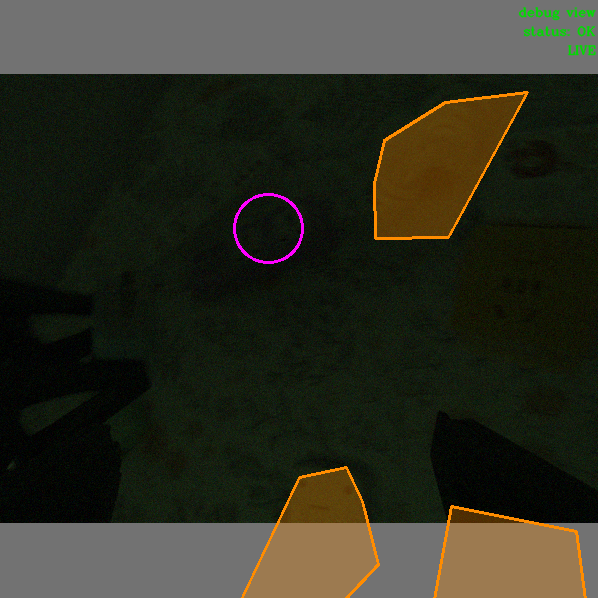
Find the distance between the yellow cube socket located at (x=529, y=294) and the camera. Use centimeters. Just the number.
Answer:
19.6
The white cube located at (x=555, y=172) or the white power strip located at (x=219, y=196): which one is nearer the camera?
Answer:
white cube
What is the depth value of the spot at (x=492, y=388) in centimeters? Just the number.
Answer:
26.9
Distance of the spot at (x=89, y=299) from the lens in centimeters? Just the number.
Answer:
19.5
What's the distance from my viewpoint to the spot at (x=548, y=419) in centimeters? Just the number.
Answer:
24.9
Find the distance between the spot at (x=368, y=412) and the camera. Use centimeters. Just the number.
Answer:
30.3
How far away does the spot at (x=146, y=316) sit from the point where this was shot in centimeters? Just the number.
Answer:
17.8
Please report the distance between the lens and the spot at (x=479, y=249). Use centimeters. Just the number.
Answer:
21.5
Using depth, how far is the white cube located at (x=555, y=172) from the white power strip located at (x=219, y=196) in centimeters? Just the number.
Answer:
31.7
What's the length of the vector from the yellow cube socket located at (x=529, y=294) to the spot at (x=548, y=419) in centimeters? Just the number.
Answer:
10.0
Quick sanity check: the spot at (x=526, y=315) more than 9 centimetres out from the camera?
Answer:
yes
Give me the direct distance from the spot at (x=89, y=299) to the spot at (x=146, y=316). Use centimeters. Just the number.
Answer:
4.0
